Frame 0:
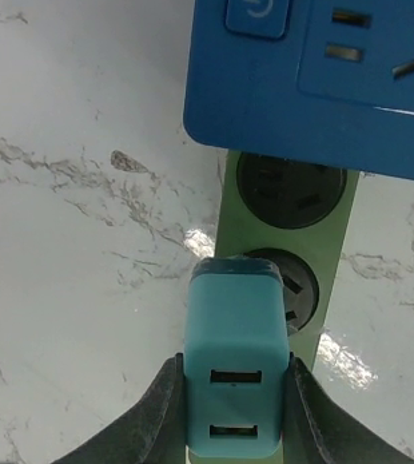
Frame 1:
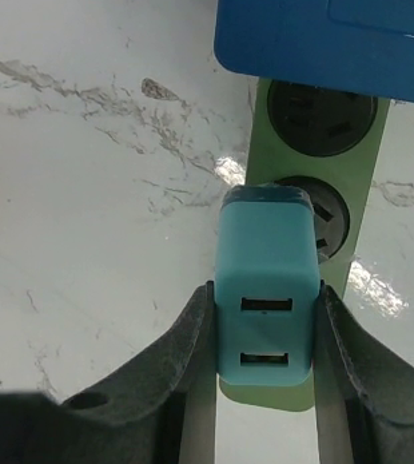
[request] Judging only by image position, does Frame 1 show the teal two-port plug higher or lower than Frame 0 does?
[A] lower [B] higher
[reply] [B]
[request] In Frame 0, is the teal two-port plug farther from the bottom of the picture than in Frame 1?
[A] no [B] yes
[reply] [A]
